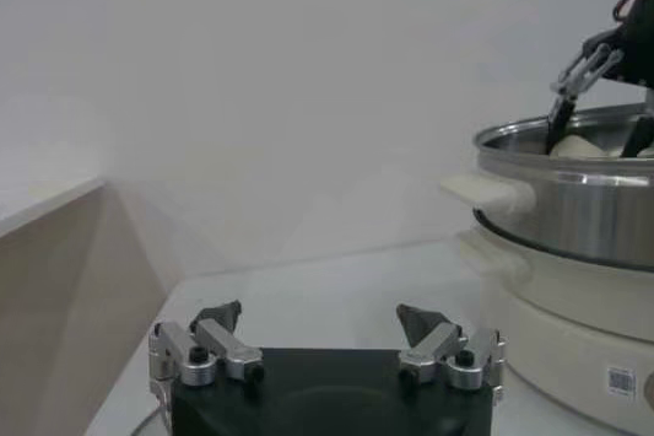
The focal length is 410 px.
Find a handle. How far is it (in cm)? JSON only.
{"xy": [495, 194], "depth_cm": 31.7}
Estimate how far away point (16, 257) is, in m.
0.70
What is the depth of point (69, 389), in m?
0.80
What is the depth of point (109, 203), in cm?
67.6
